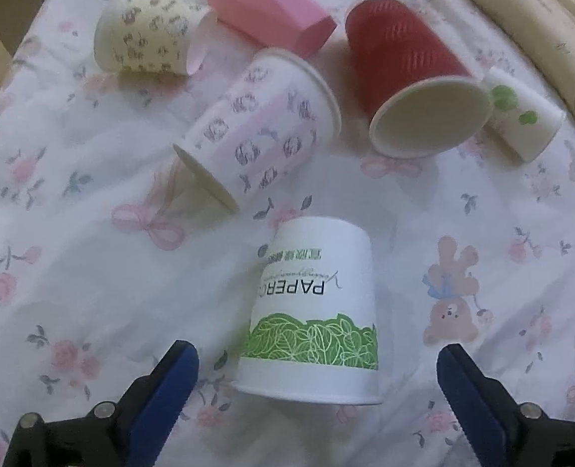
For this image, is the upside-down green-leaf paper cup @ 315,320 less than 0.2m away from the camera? yes
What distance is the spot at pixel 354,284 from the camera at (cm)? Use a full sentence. The depth of the spot at pixel 354,284 is 12.9cm.
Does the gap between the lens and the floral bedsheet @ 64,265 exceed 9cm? yes
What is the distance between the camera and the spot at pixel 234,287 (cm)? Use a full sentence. The range from the camera to the spot at pixel 234,287 is 17.1cm.
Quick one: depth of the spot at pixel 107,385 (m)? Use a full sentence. Measured from the camera, the spot at pixel 107,385 is 0.136m away.
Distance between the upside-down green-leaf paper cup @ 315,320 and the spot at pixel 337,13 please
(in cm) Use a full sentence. Going straight from the upside-down green-leaf paper cup @ 315,320 to the spot at pixel 337,13 covers 29.2cm.
